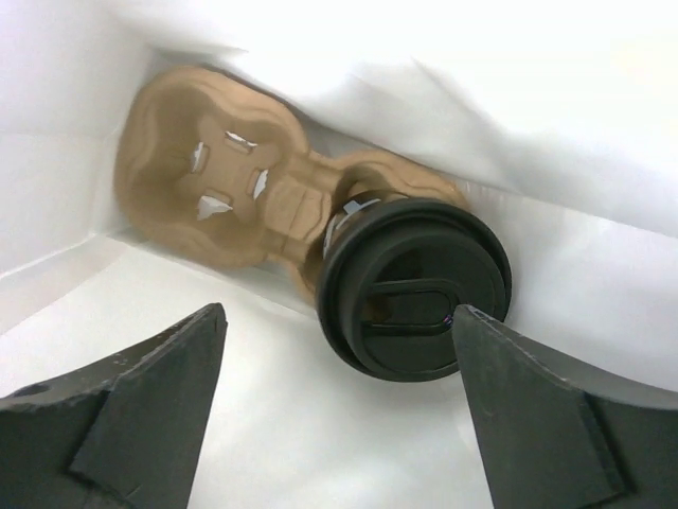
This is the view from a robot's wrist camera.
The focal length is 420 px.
- Taking point 538,357 as the reference, how far behind it is point 436,246 in depth? In inches, please. No need to be exact.
- 3 inches
- In this picture, how far from the camera is point 496,438? In inches, please. No need to be exact.
- 4 inches
- Tell me the distance from the viewpoint to point 443,275. In inches, please. No need to be exact.
- 7 inches
- Tell me if point 449,246 is farther away than point 493,399.
- Yes
- I want to know how far point 493,399 is from point 443,275. In inches, please. No need to be exact.
- 3 inches
- What depth does the camera see point 407,247 at? In inches, please. No need to be exact.
- 7 inches
